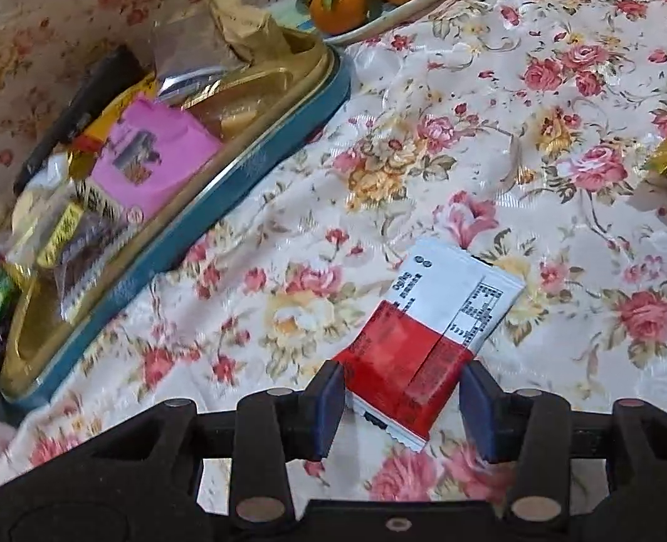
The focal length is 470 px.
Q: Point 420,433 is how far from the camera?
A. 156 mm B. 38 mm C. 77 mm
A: A. 156 mm
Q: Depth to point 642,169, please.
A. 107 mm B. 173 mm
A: B. 173 mm
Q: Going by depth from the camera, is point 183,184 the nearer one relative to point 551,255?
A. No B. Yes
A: A. No
